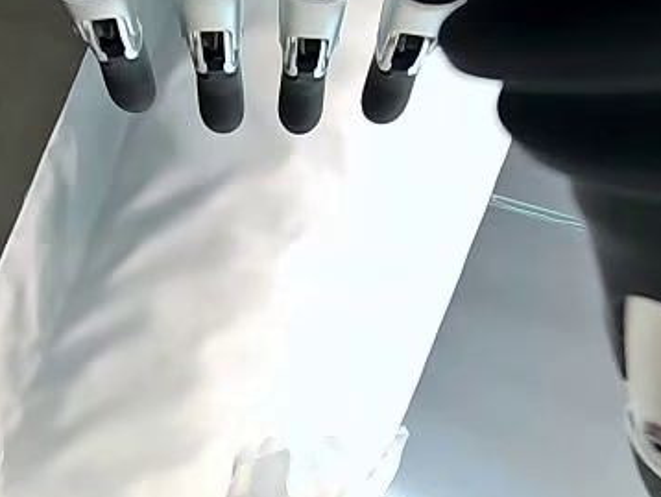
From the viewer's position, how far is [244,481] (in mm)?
367

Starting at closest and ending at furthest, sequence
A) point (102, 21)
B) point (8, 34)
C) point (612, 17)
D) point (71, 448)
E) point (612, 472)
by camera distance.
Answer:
point (612, 17)
point (102, 21)
point (71, 448)
point (8, 34)
point (612, 472)

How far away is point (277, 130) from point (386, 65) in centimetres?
18.1

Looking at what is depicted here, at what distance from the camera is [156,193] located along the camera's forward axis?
315 mm

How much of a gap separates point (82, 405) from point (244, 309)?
0.101 meters

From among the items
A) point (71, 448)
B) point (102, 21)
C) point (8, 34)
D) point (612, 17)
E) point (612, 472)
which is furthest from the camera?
point (612, 472)

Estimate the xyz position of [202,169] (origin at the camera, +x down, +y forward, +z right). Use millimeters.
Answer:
(-44, 317, -72)

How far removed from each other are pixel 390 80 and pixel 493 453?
150.9cm

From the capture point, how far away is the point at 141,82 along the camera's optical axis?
0.147 metres

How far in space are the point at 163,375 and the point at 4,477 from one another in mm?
96

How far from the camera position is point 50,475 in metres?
0.301

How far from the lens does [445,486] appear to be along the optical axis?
1.512 metres

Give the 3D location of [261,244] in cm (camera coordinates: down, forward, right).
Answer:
(-0.2, 33.0, -4.0)

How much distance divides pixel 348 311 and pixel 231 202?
0.127 m

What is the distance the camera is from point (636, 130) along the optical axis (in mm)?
75

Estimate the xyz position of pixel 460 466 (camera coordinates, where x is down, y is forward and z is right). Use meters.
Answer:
(0.563, 1.512, 0.334)

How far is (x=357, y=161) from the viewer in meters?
0.366

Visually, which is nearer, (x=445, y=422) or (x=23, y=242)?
(x=23, y=242)

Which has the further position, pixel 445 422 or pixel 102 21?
pixel 445 422

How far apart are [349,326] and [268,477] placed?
0.115 m

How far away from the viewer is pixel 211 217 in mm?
318

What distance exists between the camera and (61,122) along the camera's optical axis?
322mm

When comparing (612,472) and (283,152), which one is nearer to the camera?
(283,152)
